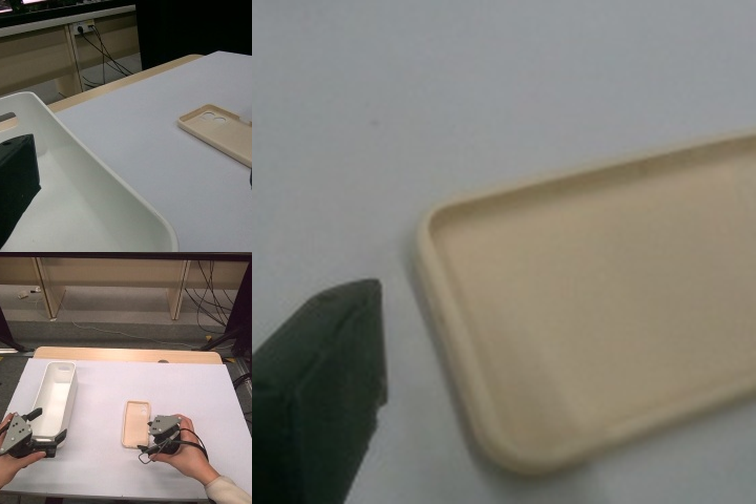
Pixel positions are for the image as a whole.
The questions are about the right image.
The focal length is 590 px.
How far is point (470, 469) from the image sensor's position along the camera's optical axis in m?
0.15

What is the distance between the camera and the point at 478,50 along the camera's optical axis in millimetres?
222

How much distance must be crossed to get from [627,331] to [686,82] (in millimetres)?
112

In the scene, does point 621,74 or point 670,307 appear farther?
point 621,74

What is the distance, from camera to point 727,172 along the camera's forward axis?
0.21 m

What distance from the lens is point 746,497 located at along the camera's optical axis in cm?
15.1

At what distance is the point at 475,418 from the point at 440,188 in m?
0.07

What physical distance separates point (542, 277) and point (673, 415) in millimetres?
54

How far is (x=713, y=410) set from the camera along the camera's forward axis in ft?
0.53

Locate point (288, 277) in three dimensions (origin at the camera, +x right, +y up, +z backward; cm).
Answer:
(-6.0, -0.7, -16.6)

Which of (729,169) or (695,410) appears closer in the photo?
(695,410)

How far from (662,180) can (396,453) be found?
12.4 centimetres

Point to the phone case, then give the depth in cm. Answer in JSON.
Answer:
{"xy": [673, 283], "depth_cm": 18.2}

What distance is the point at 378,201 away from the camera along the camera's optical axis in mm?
182

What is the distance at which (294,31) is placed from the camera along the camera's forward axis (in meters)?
0.21

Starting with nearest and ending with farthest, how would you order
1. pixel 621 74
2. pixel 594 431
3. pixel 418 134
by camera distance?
pixel 594 431 → pixel 418 134 → pixel 621 74

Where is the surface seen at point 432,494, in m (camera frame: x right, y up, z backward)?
(-0.017, -0.059, -0.142)

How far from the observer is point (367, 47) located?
0.700ft
